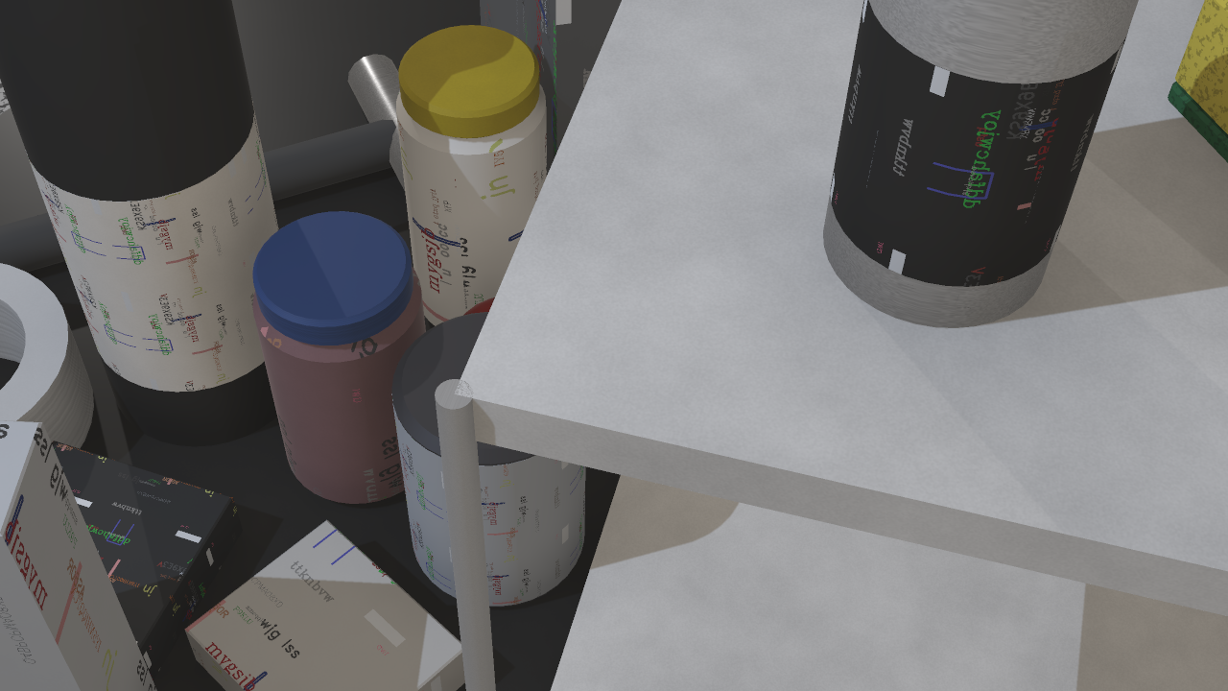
Question: Which is closest to the camera between the surface at (778, 231) and the surface at (243, 362)?
Answer: the surface at (778, 231)

Question: The surface at (110, 379) vs the surface at (265, 124): is the first one farther from the camera? (Y/N)
Answer: N

Question: Say the depth of the jar at (338, 347). (Unit: inches)
Answer: roughly 23.9 inches

Question: distance from camera to the surface at (739, 518) (inches)?
Answer: roughly 26.3 inches

Question: Could you estimate how far the box at (325, 628) is from the camera (inches)?
Answer: roughly 24.4 inches

Question: Which one is more distant from the lens: the surface at (229, 53) or the surface at (735, 234)?
Answer: the surface at (229, 53)

